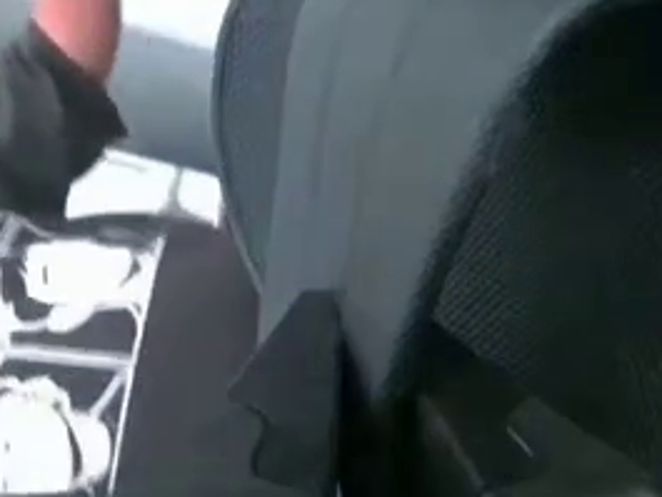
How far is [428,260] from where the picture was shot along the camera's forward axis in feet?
0.262

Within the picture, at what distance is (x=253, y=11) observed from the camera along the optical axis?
140mm

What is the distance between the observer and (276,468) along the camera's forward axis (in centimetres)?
6.3

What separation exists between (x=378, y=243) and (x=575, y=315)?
52 mm

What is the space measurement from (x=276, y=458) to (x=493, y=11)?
0.049 metres

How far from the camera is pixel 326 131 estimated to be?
11.1cm

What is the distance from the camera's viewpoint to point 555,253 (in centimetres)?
12.9

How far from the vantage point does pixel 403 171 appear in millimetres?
88

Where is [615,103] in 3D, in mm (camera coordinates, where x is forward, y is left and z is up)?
(120, -42, 21)

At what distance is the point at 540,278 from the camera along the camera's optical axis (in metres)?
0.130

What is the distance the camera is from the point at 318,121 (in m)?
0.115

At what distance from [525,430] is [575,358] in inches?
2.52

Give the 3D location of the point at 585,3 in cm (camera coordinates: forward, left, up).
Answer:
(7.3, -2.3, 2.2)

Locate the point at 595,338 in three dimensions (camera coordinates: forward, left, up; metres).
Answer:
(0.130, -0.041, -0.014)

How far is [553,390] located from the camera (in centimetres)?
13.2

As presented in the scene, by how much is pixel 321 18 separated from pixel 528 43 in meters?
0.055

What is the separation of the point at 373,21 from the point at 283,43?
0.117 feet

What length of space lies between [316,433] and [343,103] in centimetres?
5.2
